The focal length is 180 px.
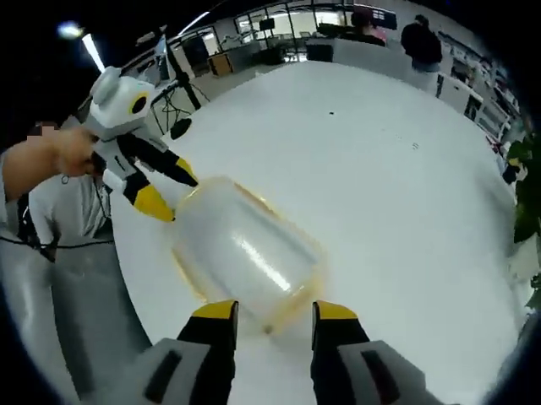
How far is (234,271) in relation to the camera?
223 mm

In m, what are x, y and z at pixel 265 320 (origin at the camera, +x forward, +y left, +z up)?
(0.184, 0.007, -0.124)

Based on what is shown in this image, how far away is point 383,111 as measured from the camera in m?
0.34

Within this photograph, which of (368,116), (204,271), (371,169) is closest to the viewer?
(204,271)

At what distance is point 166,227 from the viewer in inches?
11.47

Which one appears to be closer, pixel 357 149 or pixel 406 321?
pixel 406 321

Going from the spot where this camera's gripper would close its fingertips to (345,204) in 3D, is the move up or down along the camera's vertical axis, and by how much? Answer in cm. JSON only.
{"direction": "up", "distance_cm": 7.0}

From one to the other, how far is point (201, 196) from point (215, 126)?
25.6 cm

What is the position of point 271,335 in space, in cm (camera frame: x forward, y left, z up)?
(17.3, 0.0, -14.0)

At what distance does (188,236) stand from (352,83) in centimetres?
67.0

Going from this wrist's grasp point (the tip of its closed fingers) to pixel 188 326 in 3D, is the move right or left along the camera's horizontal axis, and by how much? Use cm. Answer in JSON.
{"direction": "left", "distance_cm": 5.1}

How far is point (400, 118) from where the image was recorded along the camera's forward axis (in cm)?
31.2

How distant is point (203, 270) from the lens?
0.766 feet

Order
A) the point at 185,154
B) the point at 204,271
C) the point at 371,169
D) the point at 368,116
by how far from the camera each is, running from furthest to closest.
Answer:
the point at 185,154
the point at 368,116
the point at 371,169
the point at 204,271

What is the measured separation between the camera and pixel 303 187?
0.27 meters

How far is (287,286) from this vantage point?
0.20 m

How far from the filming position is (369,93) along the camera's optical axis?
397mm

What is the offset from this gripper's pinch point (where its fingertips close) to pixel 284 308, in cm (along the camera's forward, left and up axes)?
(6.0, -0.4, -5.4)

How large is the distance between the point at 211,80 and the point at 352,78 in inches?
186.63

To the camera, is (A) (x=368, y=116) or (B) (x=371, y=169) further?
(A) (x=368, y=116)

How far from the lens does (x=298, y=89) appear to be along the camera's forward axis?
0.46m

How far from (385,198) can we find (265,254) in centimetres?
19.2

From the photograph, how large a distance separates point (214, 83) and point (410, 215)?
474.9 cm

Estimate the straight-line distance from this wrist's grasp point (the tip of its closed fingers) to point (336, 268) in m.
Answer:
0.10

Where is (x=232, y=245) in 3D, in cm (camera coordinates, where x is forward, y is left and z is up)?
(24.4, 5.5, -4.2)

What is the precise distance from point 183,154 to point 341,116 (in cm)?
40.5

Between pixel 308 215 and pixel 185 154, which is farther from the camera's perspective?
pixel 185 154
